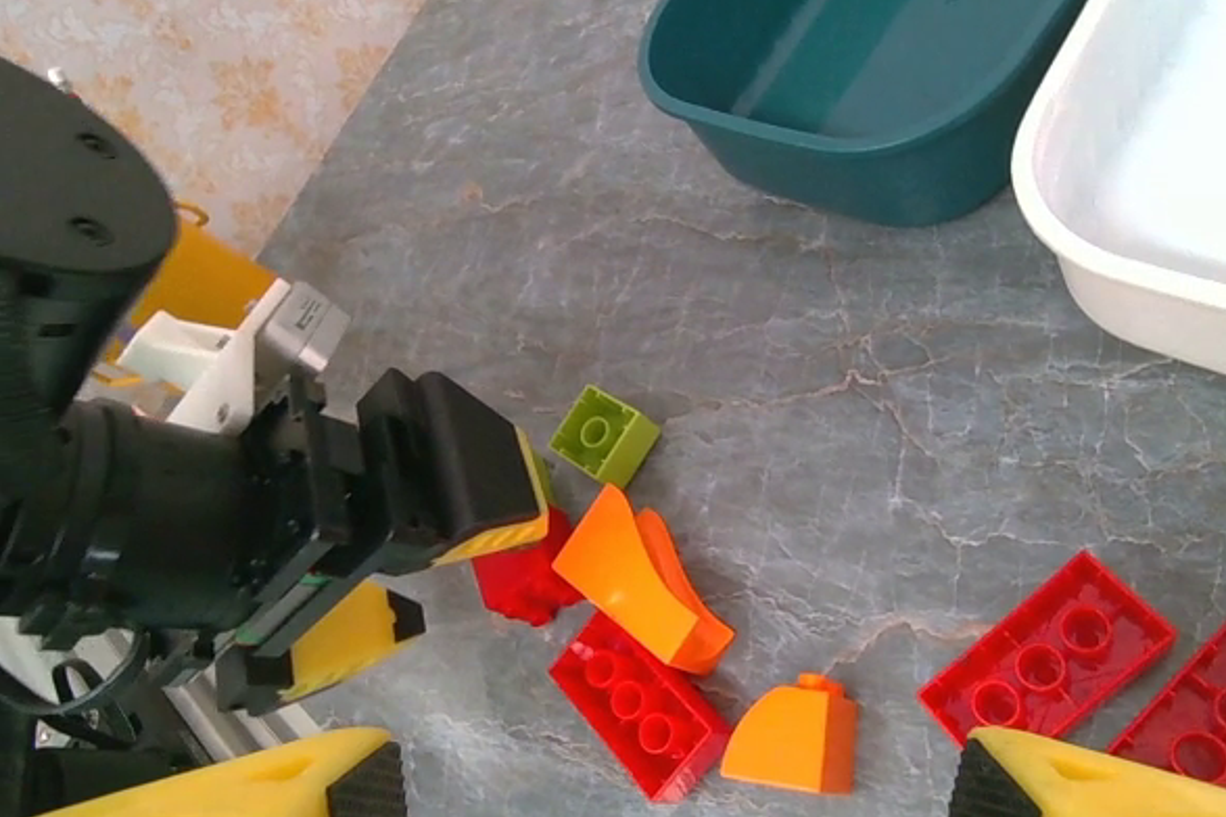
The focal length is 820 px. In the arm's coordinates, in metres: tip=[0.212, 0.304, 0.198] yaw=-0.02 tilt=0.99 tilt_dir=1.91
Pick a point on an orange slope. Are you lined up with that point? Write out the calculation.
Orange slope: pixel (796, 738)
Where the gripper would land if it went straight down: (974, 815)
Error right in the picture ≈ -0.041 m
Error up in the picture ≈ 0.021 m
Picture right, in the arm's axes = (cos(yaw), sin(yaw)) = (cos(-0.02), sin(-0.02)) = (1.000, -0.020)
Picture up, in the arm's axes = (-sin(yaw), cos(yaw)) = (0.020, 1.000)
Move = error right × picture right + error up × picture up = -0.041 × (1.000, -0.020) + 0.021 × (0.020, 1.000) = (-0.041, 0.022) m
Goal = tip + move = (0.212, 0.304) + (-0.041, 0.022) = (0.171, 0.326) m
Length of the move = √((-0.041)² + 0.022²) = 0.047 m
Lined up (within 0.02 m)? 0.047 ≥ 0.02, so no
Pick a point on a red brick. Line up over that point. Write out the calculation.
Red brick: pixel (646, 707)
Where the gripper would land if it went straight down: (974, 815)
Error right in the picture ≈ -0.098 m
Error up in the picture ≈ 0.036 m
Picture right, in the arm's axes = (cos(yaw), sin(yaw)) = (cos(-0.02), sin(-0.02)) = (1.000, -0.020)
Picture up, in the arm's axes = (-sin(yaw), cos(yaw)) = (0.020, 1.000)
Move = error right × picture right + error up × picture up = -0.098 × (1.000, -0.020) + 0.036 × (0.020, 1.000) = (-0.097, 0.038) m
Goal = tip + move = (0.212, 0.304) + (-0.097, 0.038) = (0.115, 0.342) m
Length of the move = √((-0.097)² + 0.038²) = 0.104 m
Lined up before moving (within 0.02 m)? 0.104 ≥ 0.02, so no
